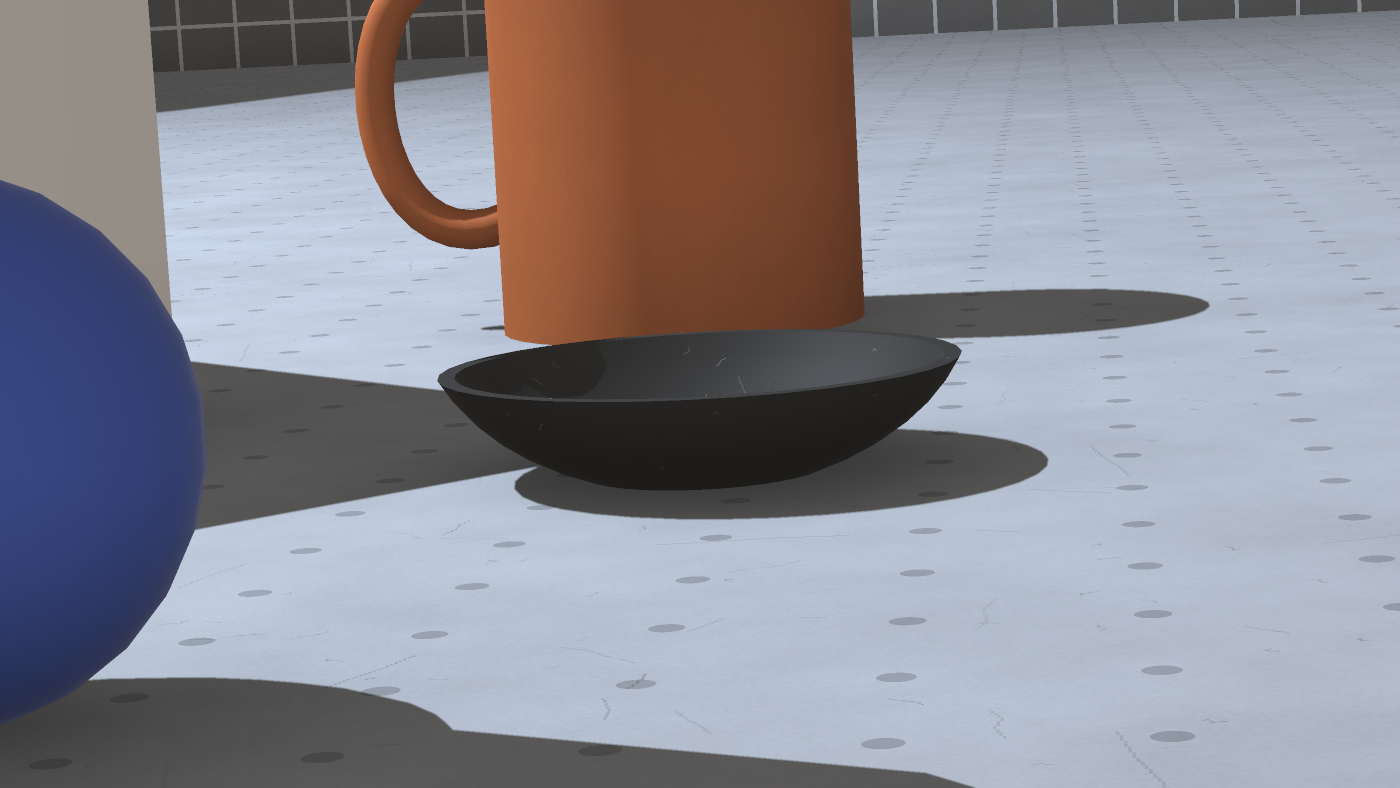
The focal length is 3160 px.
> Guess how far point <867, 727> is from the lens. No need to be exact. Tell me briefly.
The depth is 37 cm.
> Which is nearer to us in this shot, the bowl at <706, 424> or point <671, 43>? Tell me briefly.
The bowl at <706, 424> is the nearer one.
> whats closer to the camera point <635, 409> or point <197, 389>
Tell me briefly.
That would be point <197, 389>.
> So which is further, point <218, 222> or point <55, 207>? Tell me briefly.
I think point <218, 222>.
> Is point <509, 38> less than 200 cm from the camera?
Yes
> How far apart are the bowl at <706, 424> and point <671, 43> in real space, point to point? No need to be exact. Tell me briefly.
About 23 cm apart.
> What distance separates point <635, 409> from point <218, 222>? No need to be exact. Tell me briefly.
70 cm or so.
